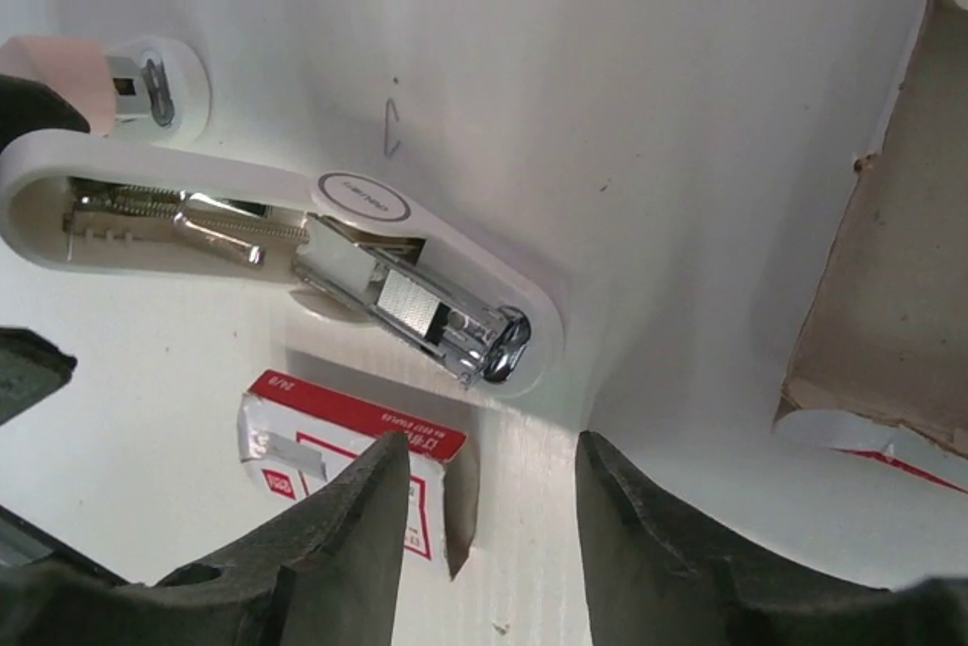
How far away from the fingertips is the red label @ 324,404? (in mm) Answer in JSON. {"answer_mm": 50}
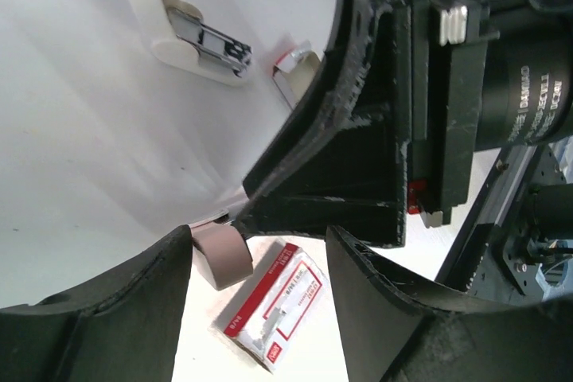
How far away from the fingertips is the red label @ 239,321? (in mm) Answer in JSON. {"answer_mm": 73}
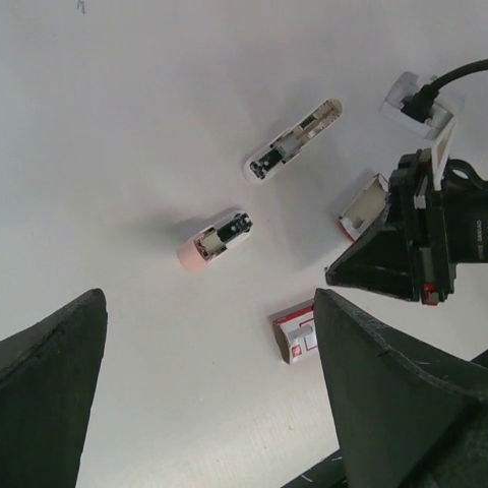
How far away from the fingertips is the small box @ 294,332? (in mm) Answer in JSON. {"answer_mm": 254}
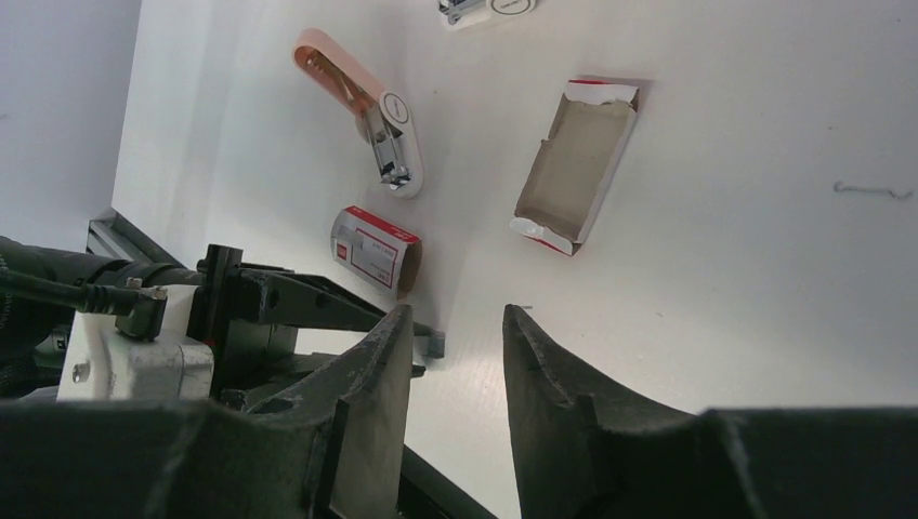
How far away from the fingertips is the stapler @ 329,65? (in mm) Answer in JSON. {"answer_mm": 189}
